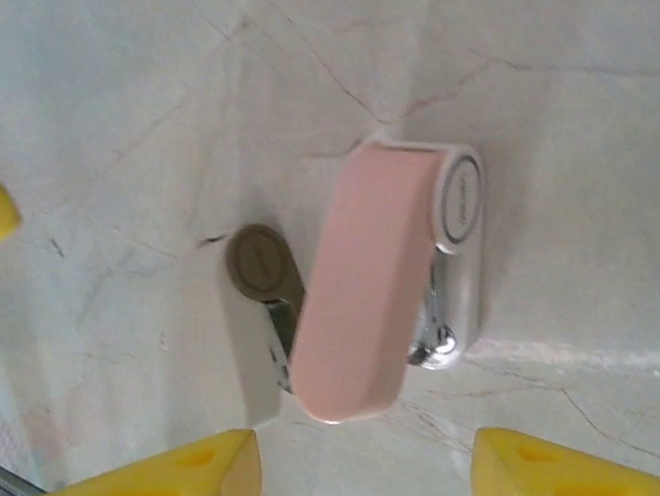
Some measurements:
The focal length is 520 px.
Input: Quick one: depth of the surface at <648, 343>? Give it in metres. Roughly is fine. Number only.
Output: 0.12
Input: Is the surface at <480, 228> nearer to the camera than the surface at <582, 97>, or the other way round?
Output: surface at <582, 97>
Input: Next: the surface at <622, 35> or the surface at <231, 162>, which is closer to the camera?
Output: surface at <622, 35>
